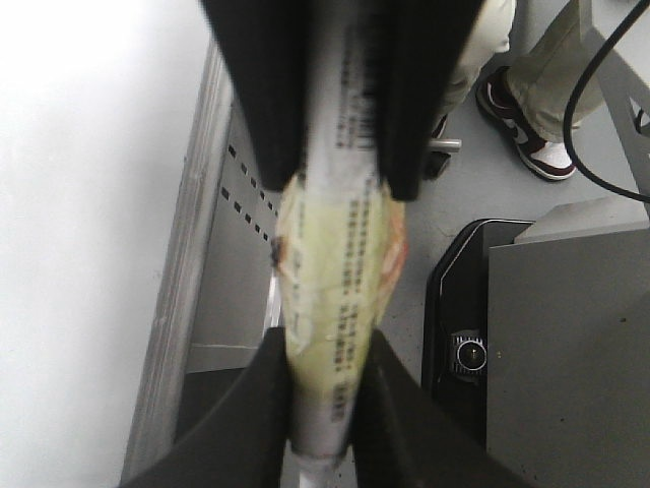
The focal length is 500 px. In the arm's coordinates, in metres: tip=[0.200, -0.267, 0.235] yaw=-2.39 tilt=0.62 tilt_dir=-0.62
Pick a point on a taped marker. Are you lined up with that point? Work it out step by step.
Taped marker: at (340, 255)
Where the gripper would land if lowered straight down: (323, 366)
Offset right in the picture ≈ 0.006 m
Offset up in the picture ≈ 0.019 m
Picture right, in the arm's axes = (cos(yaw), sin(yaw)) = (cos(-2.39), sin(-2.39)) = (-0.731, -0.683)
Picture up, in the arm's axes = (-sin(yaw), cos(yaw)) = (0.683, -0.731)
Move = offset right × picture right + offset up × picture up = 0.006 × (-0.731, -0.683) + 0.019 × (0.683, -0.731) = (0.009, -0.018) m
New position = tip + move = (0.200, -0.267) + (0.009, -0.018) = (0.209, -0.285) m
Distance to move = √(0.009² + (-0.018)²) = 0.02012 m
Lined up (within 0.02 m)? 0.02012 ≥ 0.02, so no
